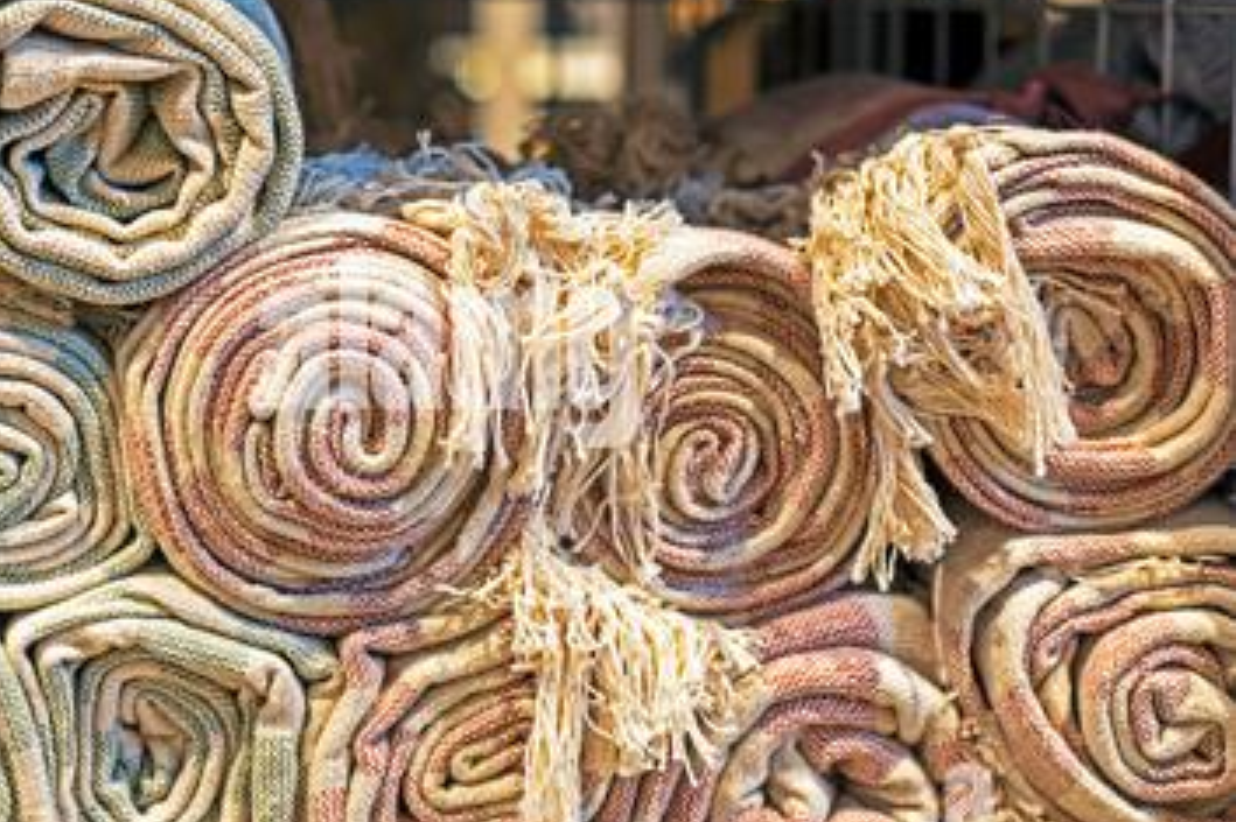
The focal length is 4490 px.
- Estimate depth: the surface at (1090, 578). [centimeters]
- 133.6 cm
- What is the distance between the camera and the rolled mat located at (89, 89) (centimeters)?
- 128.9 cm
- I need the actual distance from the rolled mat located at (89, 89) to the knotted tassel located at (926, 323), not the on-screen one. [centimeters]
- 25.2 cm
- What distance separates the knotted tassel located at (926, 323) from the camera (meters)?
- 1.308 m
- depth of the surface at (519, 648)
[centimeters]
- 131.9 cm
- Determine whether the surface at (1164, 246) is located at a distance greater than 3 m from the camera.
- no
